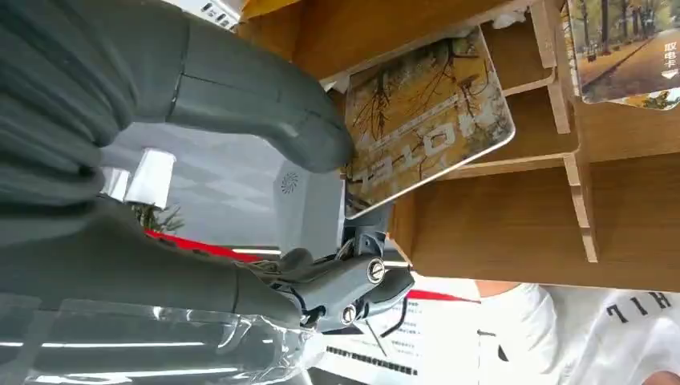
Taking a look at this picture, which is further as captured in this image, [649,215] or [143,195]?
[143,195]

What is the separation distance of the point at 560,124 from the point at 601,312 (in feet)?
2.295

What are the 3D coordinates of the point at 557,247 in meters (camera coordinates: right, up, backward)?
(0.102, -0.025, -0.161)

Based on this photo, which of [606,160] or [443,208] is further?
[443,208]

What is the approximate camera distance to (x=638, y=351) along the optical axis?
23.90 inches

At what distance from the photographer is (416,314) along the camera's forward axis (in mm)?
4962

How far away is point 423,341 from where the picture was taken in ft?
15.898

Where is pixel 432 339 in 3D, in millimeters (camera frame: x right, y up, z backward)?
(1284, -2021, -4818)

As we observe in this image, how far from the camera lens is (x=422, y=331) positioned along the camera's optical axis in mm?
4889

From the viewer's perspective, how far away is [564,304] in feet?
2.130

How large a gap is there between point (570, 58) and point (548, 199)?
7.0 cm

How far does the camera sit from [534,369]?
63.1 centimetres

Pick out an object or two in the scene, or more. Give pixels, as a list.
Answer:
- card [425, 112]

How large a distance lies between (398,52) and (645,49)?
0.087m

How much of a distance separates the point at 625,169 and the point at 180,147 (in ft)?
9.119

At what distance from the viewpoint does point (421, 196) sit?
0.218 meters

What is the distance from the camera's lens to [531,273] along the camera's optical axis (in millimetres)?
164

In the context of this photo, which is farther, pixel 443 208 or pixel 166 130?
pixel 166 130
